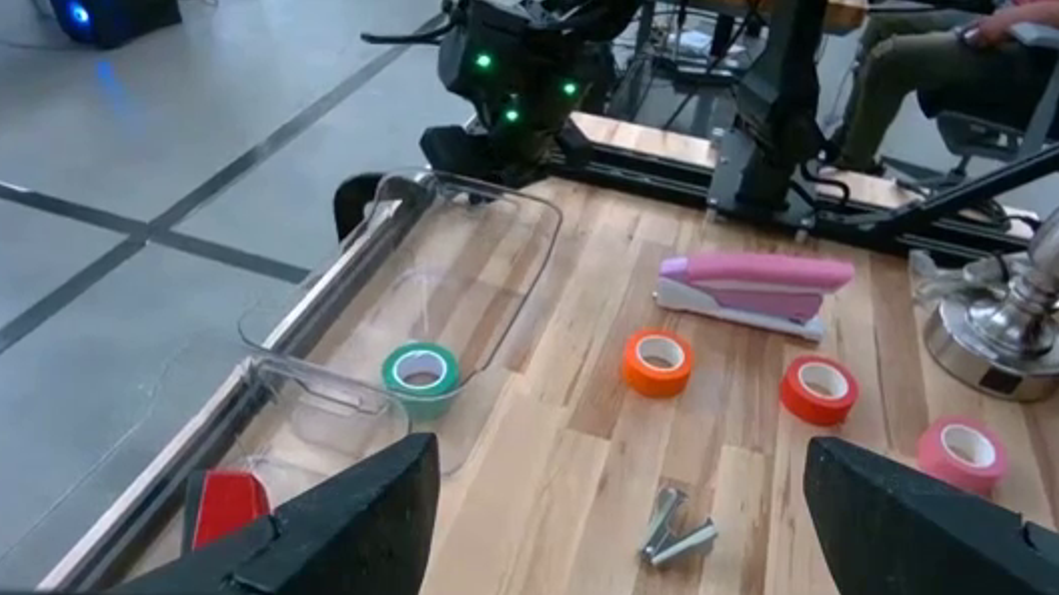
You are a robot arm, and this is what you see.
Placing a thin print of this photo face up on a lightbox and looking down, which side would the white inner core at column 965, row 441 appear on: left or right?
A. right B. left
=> A
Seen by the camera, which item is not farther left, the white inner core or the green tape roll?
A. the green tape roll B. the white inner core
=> B
